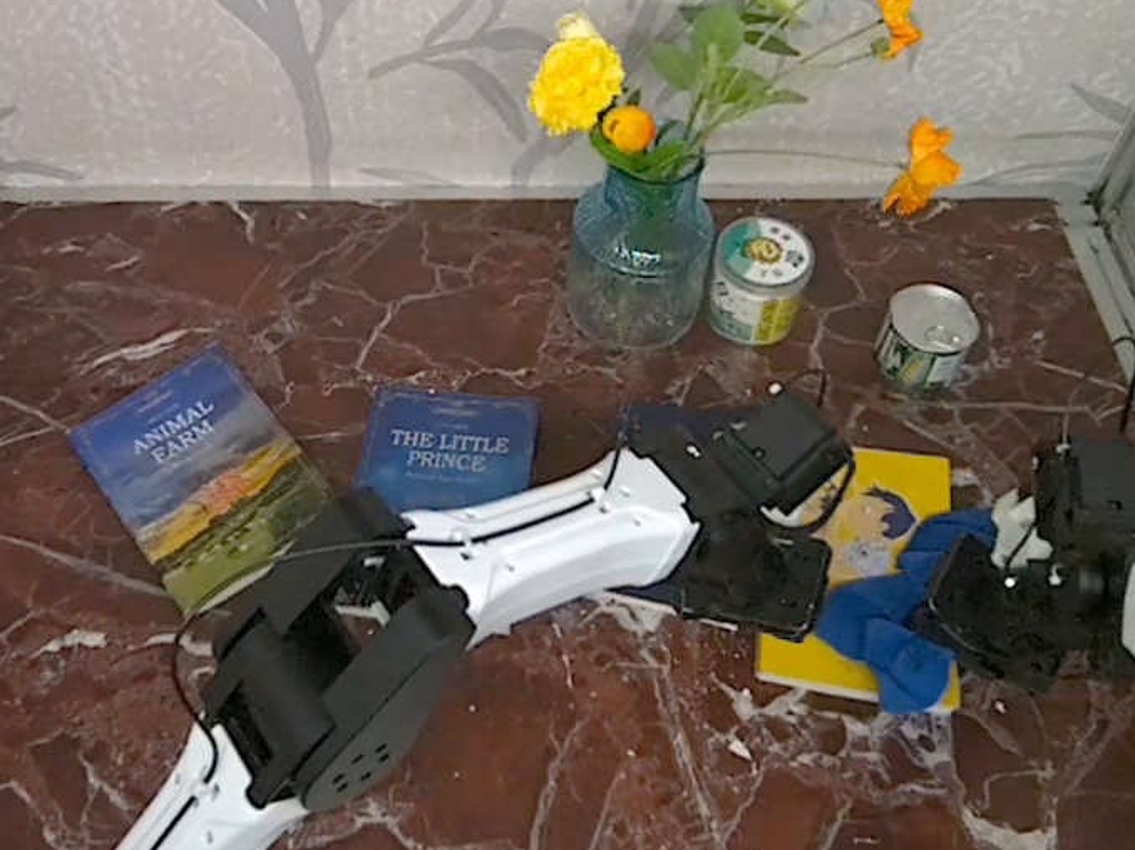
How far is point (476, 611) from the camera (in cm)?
56.8
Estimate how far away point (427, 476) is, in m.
1.02
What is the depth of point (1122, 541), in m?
0.68
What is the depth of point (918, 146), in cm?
91.4
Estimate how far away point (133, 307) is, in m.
1.15
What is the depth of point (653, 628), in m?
0.94
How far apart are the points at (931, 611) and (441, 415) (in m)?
0.42
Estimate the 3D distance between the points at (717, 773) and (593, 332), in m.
0.40
